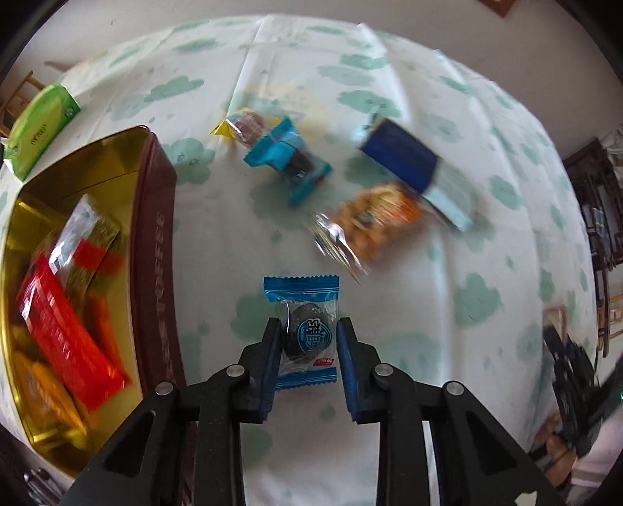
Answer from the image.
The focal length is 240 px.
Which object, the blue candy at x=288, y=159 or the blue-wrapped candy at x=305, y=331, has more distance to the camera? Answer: blue candy
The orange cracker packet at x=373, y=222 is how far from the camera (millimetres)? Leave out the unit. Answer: 142
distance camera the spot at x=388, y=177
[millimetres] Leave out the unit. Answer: 176
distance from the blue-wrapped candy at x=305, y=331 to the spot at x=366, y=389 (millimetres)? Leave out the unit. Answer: 46
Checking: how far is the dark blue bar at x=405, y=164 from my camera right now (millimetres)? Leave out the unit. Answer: 153
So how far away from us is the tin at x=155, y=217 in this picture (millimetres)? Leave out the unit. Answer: 115
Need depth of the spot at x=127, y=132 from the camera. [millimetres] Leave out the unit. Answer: 102
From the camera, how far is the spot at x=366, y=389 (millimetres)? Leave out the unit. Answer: 70
